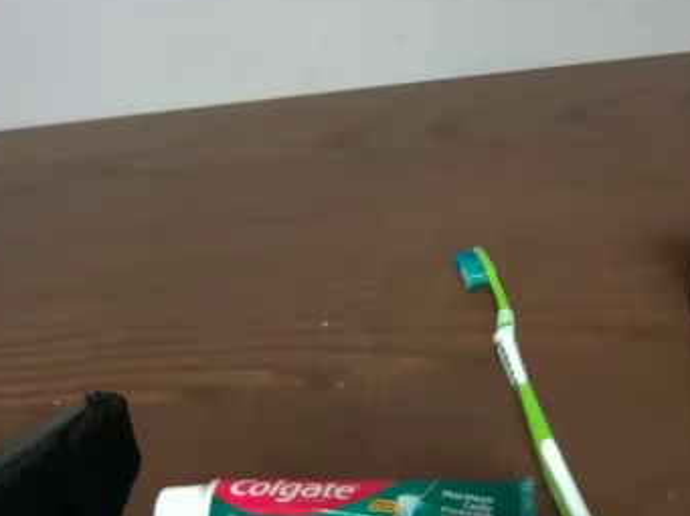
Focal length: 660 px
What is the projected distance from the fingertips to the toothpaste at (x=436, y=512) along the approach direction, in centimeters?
9.5 cm in the pointing direction.
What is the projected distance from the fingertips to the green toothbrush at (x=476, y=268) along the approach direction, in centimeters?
24.7 cm in the pointing direction.
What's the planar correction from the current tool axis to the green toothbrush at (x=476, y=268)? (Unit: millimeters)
It's 26 mm to the right and 133 mm down.
